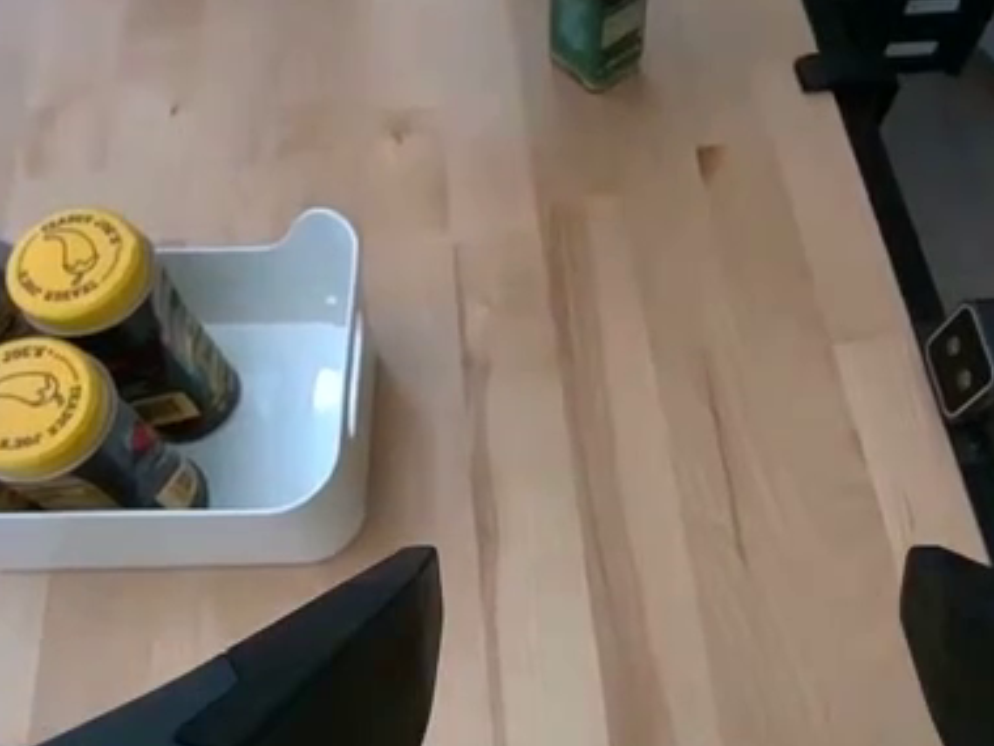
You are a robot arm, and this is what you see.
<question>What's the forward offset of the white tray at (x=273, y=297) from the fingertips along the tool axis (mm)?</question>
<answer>About 308 millimeters along the axis.</answer>
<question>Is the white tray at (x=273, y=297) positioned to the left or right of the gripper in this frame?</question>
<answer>Left, no doubt.</answer>
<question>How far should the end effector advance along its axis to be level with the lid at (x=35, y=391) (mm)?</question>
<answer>Something like 175 millimeters.</answer>
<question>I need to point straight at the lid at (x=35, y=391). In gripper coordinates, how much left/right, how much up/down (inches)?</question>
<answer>The gripper should go 7.8 inches to the left and 0.9 inches down.</answer>
